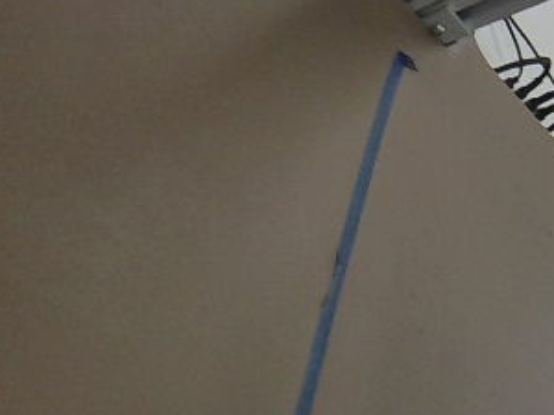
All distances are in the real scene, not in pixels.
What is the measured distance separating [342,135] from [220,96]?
0.088 meters

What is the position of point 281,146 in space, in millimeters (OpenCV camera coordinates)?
(3, -32, 455)

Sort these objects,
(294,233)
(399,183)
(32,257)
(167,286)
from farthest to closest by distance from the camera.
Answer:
(399,183) > (294,233) > (167,286) > (32,257)

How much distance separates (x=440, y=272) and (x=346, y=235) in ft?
0.280

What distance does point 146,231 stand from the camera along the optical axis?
38.7cm

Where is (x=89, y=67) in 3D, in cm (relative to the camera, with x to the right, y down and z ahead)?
(-8.2, -6.1, 38.4)

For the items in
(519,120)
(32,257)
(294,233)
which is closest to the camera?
(32,257)

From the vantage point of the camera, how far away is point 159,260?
1.273 ft

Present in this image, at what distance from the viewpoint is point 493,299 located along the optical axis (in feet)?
1.837

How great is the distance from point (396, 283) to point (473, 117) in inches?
5.93

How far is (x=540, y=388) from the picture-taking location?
57.8cm

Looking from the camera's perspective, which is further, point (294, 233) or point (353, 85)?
point (353, 85)

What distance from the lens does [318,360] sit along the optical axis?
44.1 cm

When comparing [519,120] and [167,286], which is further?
[519,120]

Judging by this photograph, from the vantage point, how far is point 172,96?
16.22 inches

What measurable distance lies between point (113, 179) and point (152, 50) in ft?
0.226

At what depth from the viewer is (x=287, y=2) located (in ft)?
1.570

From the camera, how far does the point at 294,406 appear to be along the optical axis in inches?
16.71

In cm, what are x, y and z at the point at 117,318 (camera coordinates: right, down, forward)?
(-6.8, 4.8, 36.7)

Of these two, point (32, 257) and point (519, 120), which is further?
point (519, 120)

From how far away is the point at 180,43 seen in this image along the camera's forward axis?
422mm

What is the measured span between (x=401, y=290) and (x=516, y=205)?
148mm

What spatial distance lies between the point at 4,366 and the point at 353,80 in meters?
0.267
